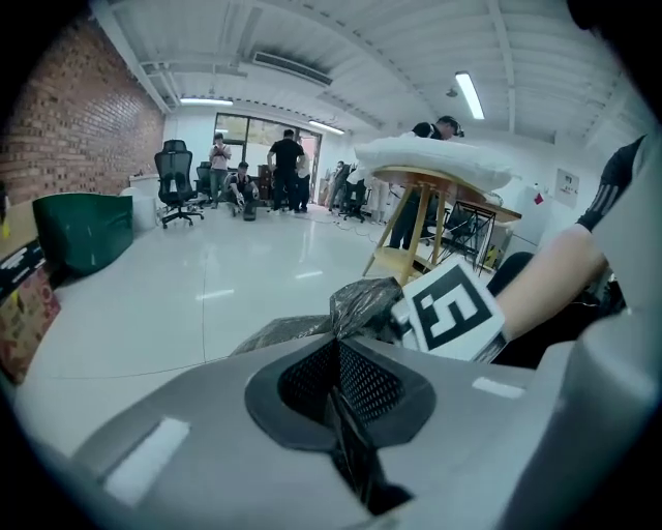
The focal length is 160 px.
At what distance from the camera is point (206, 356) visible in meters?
0.431

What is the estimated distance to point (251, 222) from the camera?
2.215m

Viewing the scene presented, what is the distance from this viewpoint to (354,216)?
12.506ft

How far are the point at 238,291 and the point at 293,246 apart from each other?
0.815 metres

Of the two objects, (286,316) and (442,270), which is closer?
(442,270)

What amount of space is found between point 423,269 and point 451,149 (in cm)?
59.1

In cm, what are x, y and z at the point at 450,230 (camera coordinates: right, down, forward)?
(221.5, -55.1, 252.3)

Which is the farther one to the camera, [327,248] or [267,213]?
[267,213]

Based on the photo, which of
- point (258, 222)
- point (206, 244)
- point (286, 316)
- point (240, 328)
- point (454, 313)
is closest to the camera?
point (454, 313)

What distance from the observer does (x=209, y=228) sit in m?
1.714

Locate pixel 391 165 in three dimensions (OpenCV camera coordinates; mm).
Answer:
(236, -382, 555)

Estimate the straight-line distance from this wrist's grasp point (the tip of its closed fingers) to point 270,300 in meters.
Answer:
0.782

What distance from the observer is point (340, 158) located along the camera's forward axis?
4.830m

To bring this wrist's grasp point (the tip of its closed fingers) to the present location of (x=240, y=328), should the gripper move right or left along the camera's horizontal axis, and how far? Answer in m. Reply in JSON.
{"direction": "left", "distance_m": 0.413}

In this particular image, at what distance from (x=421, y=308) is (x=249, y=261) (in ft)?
4.083

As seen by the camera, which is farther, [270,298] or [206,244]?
[206,244]

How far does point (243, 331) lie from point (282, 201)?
2.964 meters

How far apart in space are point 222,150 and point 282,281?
11.743 feet

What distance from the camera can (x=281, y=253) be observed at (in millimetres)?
1362

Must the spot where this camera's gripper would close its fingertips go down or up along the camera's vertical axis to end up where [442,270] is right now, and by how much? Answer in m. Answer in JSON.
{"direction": "up", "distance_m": 0.043}

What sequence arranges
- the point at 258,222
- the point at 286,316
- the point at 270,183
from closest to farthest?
the point at 286,316 → the point at 258,222 → the point at 270,183

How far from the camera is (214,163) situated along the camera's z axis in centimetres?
257.4

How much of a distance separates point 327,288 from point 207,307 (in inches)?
27.14

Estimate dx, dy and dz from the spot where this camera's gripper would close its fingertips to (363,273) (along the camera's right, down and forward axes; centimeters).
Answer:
(23.0, 5.9, 109.7)

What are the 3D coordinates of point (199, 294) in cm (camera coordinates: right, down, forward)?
(-74.6, 19.6, 70.1)

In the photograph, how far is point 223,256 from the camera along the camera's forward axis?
44.66 inches

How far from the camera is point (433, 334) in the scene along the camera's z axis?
0.104 m
